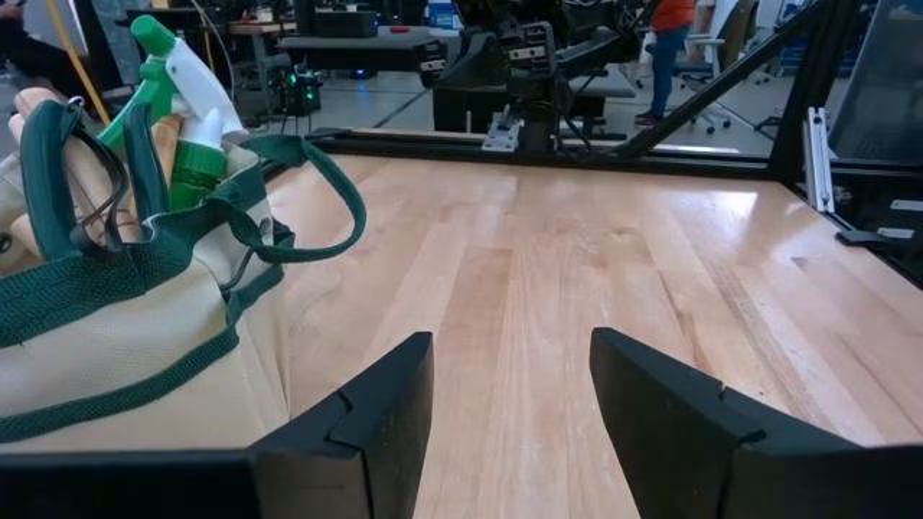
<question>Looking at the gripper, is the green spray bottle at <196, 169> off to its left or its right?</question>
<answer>Left.</answer>
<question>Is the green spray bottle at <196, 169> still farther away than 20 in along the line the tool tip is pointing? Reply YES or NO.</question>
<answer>NO.</answer>
